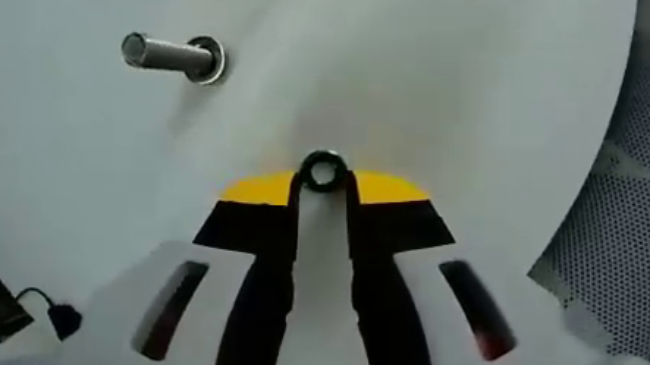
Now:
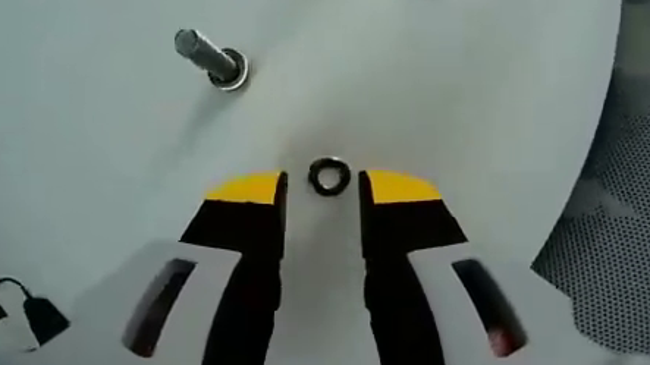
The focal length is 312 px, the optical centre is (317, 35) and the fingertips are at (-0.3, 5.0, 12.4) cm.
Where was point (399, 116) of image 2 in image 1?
[399, 97]
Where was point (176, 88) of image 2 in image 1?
[155, 87]
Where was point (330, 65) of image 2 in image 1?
[320, 42]
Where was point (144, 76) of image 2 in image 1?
[123, 76]
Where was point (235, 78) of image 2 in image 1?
[212, 70]
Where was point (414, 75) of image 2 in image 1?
[416, 47]
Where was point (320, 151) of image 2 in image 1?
[315, 144]
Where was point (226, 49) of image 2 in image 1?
[197, 38]
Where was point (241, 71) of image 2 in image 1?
[217, 61]
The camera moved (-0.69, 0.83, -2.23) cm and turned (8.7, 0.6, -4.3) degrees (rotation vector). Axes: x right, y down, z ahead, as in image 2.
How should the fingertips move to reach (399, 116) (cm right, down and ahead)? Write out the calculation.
Same point in image 1: (399, 97)
Lens distortion: small
Corrected for the turn = (399, 97) rotated by (-8.7, -0.6, 4.3) degrees = (392, 154)
Parallax in y = 154 - 116 = 38 px
Pixels from centre = 154 - 35 = 119 px
Depth = (focal length * move down - pixels from centre * move ahead) / parallax = (312 * 0.83 - 119 * (-2.23)) / 38 = (258.96 - (-265.37)) / 38 = 524.33 / 38 = 13.8 cm
Right of the camera ≈ 3.8 cm
Down from the camera ≈ 3.8 cm
Offset = (right, down, depth) - fingertips = (3.8, 3.8, 13.8) - (-0.3, 5.0, 12.4) = (4.1, -1.2, 1.4) cm
Is that point where the fingertips would close? maybe
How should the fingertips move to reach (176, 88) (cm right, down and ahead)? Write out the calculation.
Same point in image 1: (155, 87)
Lens distortion: too large to triangulate
Depth by eye ≈ 14.5 cm
Right of the camera ≈ -7.1 cm
Down from the camera ≈ 2.7 cm
Offset = (right, down, depth) - fingertips = (-7.1, 2.7, 14.5) - (-0.3, 5.0, 12.4) = (-6.8, -2.3, 2.1) cm
Is that point where the fingertips would close? no
